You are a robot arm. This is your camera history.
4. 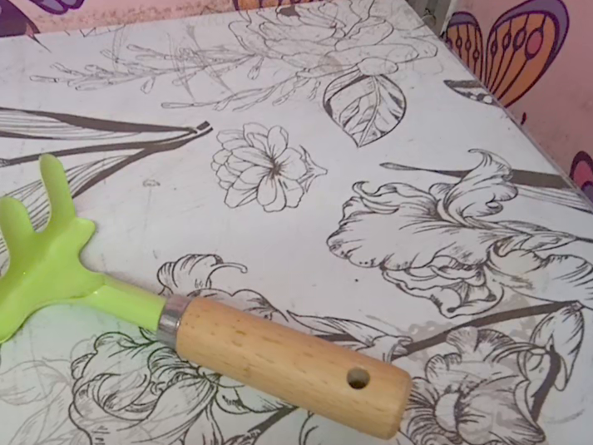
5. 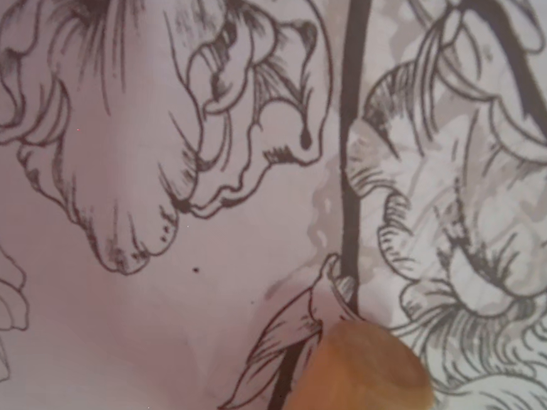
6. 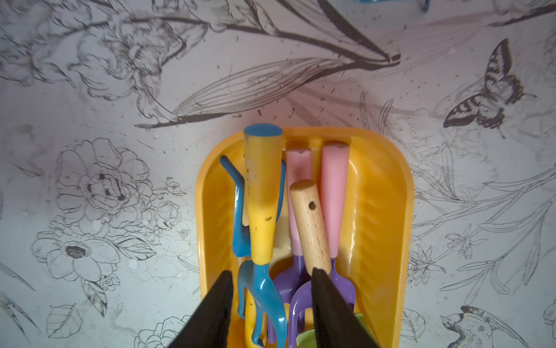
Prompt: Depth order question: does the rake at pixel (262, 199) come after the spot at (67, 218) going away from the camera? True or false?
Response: false

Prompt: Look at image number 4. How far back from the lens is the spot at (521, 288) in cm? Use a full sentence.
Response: The spot at (521, 288) lies at roughly 25.8 cm from the camera.

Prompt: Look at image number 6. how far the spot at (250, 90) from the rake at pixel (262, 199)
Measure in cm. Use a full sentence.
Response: The real-world distance between the spot at (250, 90) and the rake at pixel (262, 199) is approximately 11.6 cm.

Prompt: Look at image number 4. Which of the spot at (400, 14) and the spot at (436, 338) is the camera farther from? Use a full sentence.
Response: Between the spot at (400, 14) and the spot at (436, 338), the greater distance from the camera belongs to the spot at (400, 14).

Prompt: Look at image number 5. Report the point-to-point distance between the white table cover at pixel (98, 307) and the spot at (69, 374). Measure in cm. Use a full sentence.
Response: Measured point to point, the white table cover at pixel (98, 307) and the spot at (69, 374) are 2.2 cm apart.

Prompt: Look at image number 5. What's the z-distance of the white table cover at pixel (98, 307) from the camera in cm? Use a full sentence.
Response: Seen from the camera, the white table cover at pixel (98, 307) lies at a depth of 10.8 cm.

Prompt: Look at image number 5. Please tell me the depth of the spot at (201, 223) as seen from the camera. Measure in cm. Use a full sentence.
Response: The spot at (201, 223) sits 9.8 cm from the camera.

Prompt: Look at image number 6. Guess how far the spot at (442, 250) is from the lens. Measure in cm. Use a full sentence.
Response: The spot at (442, 250) appears at a camera distance of 22.3 cm.

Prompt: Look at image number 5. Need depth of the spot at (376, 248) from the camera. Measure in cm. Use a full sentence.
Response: Measured from the camera, the spot at (376, 248) is 8.8 cm away.

